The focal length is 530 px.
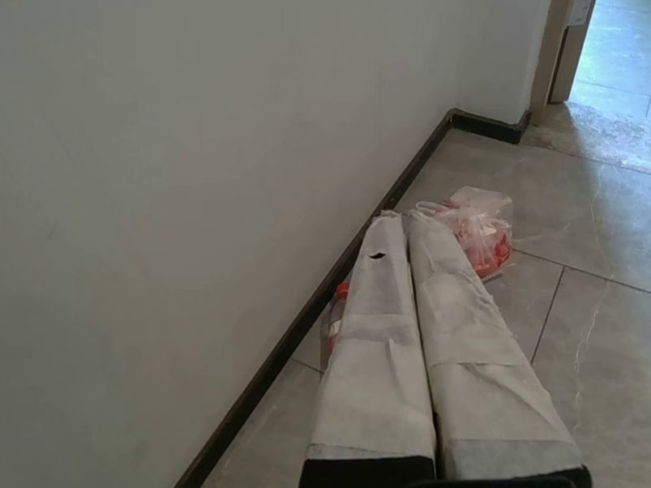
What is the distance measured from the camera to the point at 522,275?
97.1 cm

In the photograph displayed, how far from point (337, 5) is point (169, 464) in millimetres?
636

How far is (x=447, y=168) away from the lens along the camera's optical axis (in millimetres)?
1222

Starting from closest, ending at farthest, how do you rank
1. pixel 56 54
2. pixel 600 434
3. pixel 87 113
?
pixel 56 54
pixel 87 113
pixel 600 434

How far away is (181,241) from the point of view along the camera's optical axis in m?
0.561

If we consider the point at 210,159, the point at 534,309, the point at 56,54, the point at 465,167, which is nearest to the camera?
the point at 56,54

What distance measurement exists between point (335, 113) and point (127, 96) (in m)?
0.389

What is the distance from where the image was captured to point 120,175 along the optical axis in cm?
46.4

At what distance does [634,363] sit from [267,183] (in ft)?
2.148

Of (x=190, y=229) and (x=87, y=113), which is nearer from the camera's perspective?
(x=87, y=113)

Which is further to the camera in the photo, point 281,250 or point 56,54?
point 281,250

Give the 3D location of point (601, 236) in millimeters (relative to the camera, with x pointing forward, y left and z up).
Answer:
(1027, -559, 16)

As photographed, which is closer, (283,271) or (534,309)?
(283,271)

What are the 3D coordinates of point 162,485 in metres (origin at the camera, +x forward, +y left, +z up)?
(0.683, 0.210, -0.314)

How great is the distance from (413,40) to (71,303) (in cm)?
74.8

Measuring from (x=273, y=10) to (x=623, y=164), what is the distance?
0.974 metres

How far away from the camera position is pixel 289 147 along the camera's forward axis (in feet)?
2.284

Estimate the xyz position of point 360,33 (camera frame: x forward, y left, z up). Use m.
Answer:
(0.766, -0.052, 0.306)

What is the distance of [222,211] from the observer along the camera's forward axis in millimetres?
610

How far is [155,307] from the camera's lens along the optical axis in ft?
1.851

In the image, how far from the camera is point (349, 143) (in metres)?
0.853

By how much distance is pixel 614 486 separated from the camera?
687mm

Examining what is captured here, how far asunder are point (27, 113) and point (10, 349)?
7.28 inches
